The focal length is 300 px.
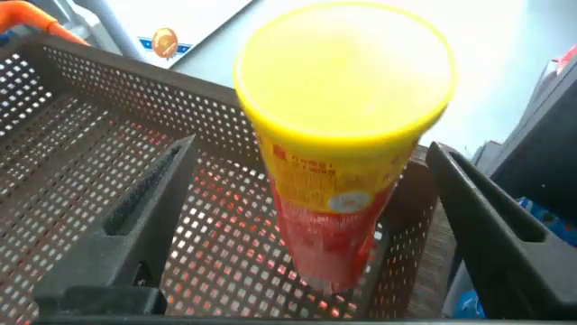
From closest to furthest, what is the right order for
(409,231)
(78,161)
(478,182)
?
(478,182) → (409,231) → (78,161)

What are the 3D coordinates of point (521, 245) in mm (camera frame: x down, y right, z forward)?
(21, 61, 76)

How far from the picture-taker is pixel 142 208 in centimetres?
9.0

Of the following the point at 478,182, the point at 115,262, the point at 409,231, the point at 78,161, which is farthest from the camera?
the point at 78,161

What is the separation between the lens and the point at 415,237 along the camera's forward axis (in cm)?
21.7

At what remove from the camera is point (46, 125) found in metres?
0.36

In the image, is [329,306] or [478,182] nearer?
[478,182]

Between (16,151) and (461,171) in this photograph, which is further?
(16,151)

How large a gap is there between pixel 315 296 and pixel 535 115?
1.616 feet

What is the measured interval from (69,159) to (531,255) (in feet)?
1.33

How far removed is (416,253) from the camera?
0.20 m

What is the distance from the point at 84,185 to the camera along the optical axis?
312 millimetres

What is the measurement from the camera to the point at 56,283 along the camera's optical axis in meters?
0.07

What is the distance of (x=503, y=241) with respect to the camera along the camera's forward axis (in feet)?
0.27

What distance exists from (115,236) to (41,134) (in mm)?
378

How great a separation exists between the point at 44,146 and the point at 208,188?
8.47 inches

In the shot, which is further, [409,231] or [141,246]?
[409,231]

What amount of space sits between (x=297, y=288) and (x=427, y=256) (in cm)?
10.8

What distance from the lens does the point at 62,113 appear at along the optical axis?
365mm

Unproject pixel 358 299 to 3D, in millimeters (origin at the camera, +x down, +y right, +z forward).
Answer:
(107, 57, 236)

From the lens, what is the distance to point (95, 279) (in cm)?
6.6

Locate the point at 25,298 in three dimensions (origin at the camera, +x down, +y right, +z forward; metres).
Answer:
(0.116, -0.231, 0.256)
